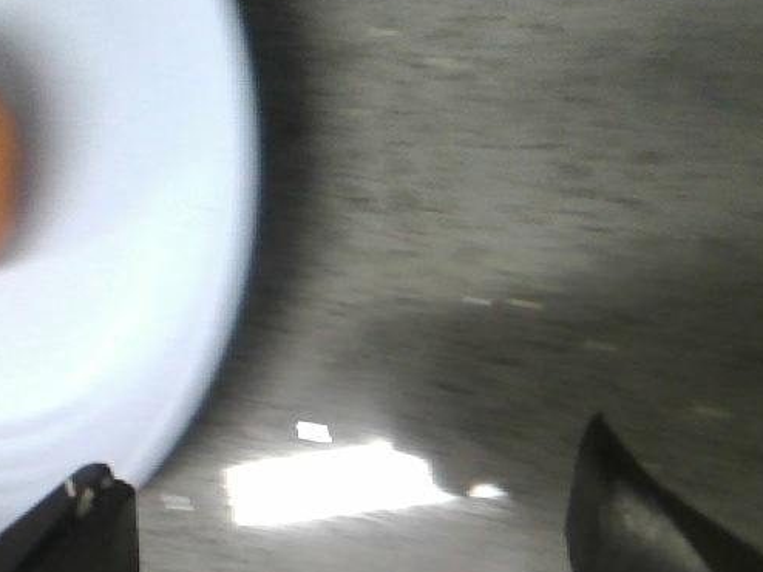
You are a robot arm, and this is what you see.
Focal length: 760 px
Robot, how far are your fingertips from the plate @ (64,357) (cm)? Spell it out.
fourteen centimetres
